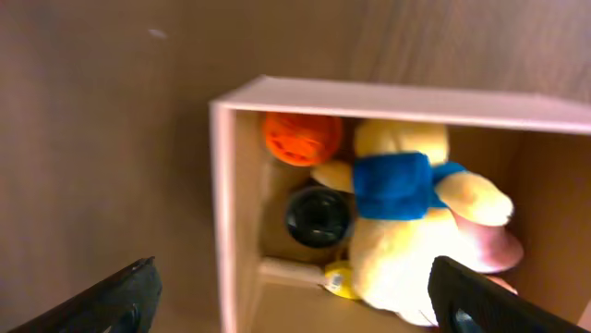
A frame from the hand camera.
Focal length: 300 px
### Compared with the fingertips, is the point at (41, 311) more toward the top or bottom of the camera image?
bottom

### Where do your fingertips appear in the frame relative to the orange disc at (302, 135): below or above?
below

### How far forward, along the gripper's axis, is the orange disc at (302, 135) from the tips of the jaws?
approximately 0.105m

